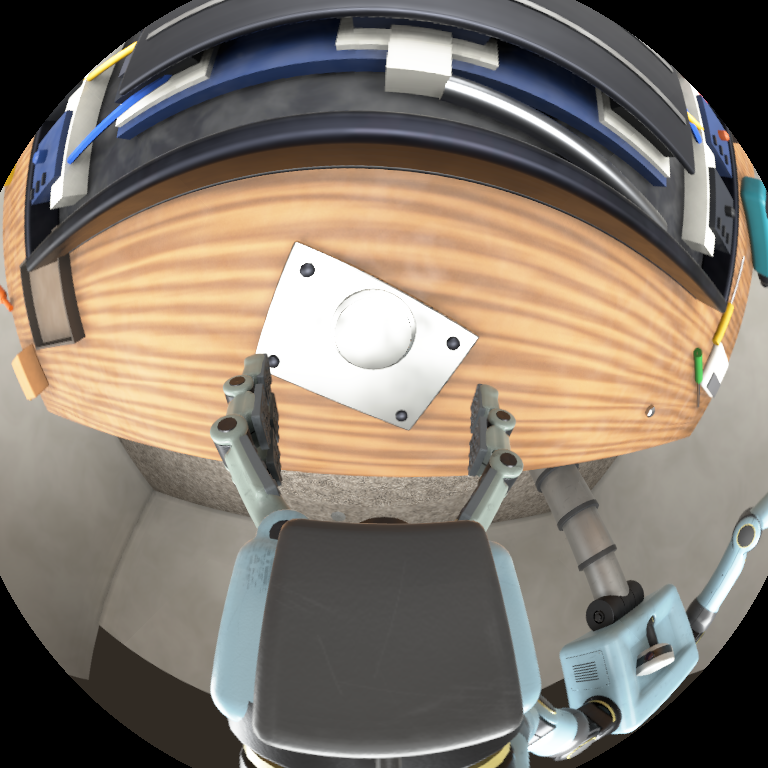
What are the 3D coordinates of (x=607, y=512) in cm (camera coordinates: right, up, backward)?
(210.0, -120.7, -156.8)

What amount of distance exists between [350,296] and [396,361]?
0.06 meters

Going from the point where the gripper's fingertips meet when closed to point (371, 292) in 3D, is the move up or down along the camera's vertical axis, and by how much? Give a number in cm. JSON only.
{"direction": "up", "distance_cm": 7.1}

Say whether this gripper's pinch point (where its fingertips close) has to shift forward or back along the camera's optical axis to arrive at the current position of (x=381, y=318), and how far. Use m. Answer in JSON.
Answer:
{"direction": "forward", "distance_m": 0.039}

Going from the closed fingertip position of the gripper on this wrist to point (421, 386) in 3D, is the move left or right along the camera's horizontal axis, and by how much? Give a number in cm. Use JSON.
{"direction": "right", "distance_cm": 3.9}

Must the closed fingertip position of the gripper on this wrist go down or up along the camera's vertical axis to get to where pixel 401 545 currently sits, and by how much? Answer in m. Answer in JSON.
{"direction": "down", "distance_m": 0.017}

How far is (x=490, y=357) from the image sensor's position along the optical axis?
227 millimetres

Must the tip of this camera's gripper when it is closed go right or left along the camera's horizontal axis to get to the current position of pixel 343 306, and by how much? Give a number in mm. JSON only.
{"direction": "left", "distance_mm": 25}

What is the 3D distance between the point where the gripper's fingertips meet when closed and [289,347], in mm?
104

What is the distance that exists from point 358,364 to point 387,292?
61 millimetres

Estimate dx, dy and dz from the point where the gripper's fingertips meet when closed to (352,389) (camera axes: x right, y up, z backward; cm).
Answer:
(-2.3, 0.0, -8.7)

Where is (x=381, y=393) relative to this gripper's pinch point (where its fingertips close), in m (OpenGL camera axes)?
(0.003, -0.004, -0.090)

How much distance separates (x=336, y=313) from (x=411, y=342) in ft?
0.21

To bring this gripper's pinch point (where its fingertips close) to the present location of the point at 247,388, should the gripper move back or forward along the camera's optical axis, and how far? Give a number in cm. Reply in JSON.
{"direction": "back", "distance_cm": 4.4}

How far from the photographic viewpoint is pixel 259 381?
0.366 feet

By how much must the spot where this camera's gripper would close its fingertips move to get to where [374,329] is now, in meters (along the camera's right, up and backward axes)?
(-0.002, 0.045, -0.044)

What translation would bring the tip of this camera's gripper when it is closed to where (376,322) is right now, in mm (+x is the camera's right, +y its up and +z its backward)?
(0, 50, -41)

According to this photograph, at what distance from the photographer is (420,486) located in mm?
1544

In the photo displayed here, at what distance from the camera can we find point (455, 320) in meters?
0.20

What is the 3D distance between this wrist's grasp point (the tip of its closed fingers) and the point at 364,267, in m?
0.10
